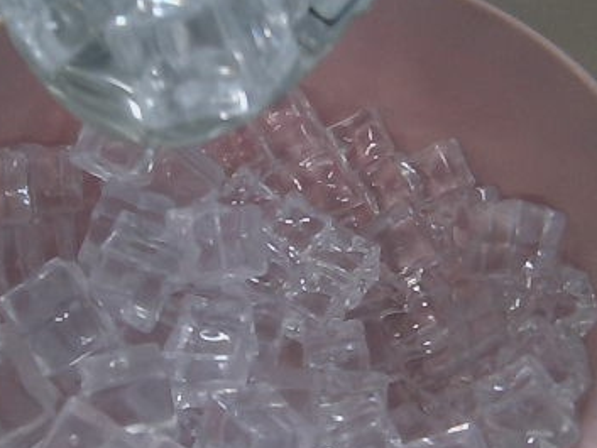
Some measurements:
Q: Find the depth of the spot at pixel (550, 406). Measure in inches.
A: 7.8
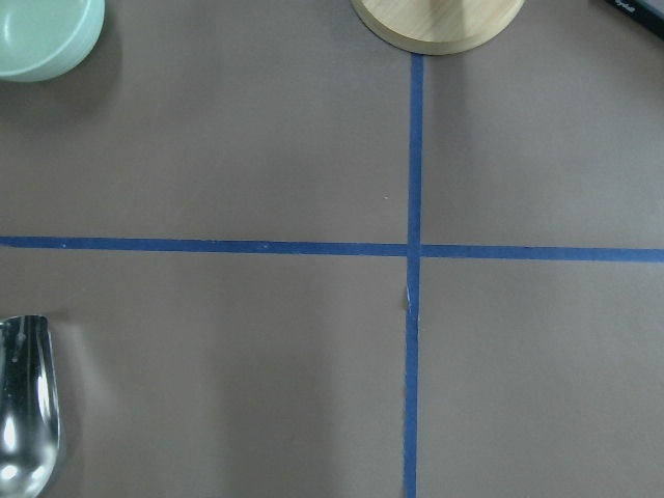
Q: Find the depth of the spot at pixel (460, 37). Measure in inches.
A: 14.6
